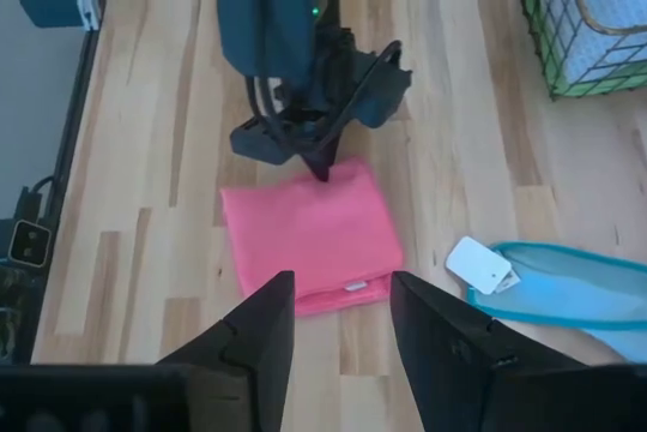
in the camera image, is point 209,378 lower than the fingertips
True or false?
true
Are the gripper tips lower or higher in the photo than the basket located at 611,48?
lower
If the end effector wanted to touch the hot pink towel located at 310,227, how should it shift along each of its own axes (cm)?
left 0.6 centimetres, down 9.2 centimetres, forward 27.4 centimetres
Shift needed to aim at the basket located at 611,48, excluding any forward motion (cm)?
right 24.2 centimetres, up 7.5 centimetres
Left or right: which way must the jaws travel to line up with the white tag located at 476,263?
right
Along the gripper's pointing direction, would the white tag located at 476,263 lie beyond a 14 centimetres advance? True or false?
true
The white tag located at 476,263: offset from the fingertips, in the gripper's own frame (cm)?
right 14.4 centimetres, down 10.7 centimetres, forward 22.1 centimetres
